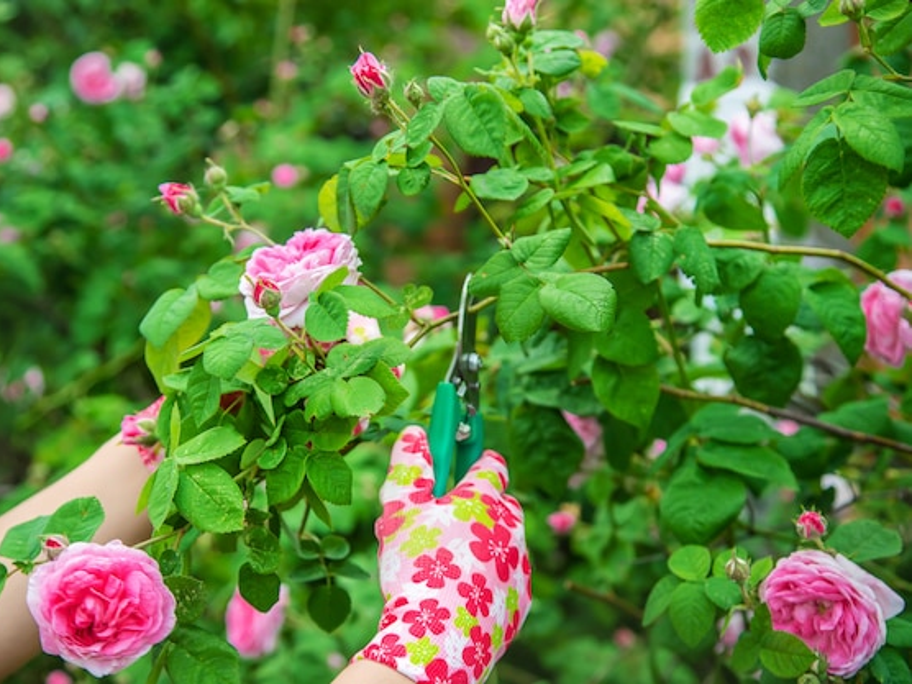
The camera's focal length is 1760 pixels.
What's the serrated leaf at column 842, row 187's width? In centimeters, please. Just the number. 4.1
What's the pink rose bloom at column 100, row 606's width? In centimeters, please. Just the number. 6.9
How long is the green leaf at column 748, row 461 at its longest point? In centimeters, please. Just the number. 5.5
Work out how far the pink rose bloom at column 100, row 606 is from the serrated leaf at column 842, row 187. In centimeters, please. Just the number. 41.9
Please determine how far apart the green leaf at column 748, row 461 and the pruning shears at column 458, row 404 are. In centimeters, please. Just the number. 19.3
